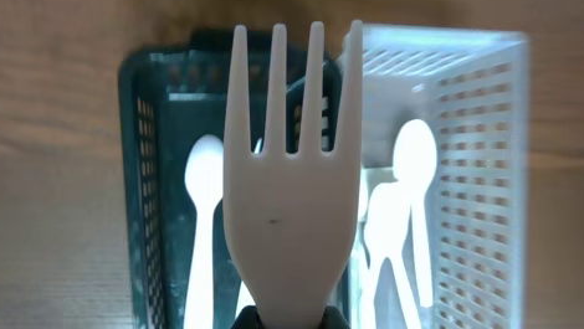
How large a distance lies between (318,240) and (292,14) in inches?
10.89

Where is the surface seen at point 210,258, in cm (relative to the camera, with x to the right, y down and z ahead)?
(-6.3, 7.3, 30.7)

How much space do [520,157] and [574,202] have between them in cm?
18.9

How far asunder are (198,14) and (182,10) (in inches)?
0.47

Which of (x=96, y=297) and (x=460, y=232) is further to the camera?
(x=460, y=232)

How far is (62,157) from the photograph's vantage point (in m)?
0.285

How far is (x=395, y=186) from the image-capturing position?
0.341 meters

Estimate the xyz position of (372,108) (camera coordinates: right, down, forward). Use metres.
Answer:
(0.067, -0.046, 0.342)

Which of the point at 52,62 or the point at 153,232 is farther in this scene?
the point at 52,62

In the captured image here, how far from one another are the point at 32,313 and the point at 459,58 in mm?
363

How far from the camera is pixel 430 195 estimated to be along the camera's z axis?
1.167 feet

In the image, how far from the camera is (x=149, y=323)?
0.226 m

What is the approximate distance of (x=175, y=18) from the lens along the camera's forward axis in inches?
11.92

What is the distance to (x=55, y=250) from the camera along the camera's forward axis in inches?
11.23

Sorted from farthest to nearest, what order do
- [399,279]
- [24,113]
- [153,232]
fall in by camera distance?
[399,279] → [24,113] → [153,232]

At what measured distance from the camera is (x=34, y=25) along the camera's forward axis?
279 mm

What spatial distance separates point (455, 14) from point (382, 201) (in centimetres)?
17.9

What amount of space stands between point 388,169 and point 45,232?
0.885 ft

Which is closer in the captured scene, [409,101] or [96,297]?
[96,297]

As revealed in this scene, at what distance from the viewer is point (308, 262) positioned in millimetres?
84

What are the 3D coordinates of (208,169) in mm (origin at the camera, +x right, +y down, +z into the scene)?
(-63, 4, 303)

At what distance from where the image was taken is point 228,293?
31.3 cm

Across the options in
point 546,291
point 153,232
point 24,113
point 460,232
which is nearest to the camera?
point 153,232
